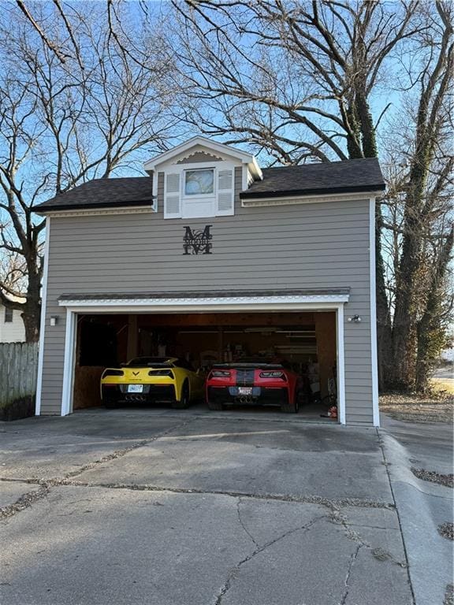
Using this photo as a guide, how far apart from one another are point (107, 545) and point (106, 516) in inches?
22.8

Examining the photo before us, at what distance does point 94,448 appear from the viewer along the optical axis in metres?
6.28

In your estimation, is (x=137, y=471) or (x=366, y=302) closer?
(x=137, y=471)

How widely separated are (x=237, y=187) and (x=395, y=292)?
8.65m

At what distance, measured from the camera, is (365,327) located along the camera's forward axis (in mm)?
8828

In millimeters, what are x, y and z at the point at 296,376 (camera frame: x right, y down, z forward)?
(1568, 1674, 10555)

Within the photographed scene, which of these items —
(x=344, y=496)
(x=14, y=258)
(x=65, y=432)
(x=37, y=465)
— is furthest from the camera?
(x=14, y=258)

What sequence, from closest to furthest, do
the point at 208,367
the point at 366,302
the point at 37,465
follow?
the point at 37,465
the point at 366,302
the point at 208,367

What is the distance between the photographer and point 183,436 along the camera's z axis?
23.3 feet

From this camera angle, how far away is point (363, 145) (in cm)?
1752

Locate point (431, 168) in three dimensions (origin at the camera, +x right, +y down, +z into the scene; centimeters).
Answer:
(709, -463, 1628)

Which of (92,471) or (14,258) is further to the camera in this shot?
(14,258)

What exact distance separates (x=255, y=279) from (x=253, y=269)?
21 cm

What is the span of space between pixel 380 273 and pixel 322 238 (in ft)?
25.2

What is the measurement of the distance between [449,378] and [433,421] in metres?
19.9

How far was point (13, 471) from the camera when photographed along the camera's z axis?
5.10 metres

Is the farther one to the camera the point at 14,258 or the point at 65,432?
the point at 14,258

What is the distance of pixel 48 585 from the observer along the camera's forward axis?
2.72 m

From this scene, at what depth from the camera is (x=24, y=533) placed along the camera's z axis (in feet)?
11.4

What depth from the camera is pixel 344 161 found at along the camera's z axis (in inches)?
460

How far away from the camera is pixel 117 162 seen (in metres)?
19.8

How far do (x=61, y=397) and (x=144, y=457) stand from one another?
4.69 meters

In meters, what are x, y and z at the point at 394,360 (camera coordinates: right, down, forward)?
(5.56, 1.92, 15.60)
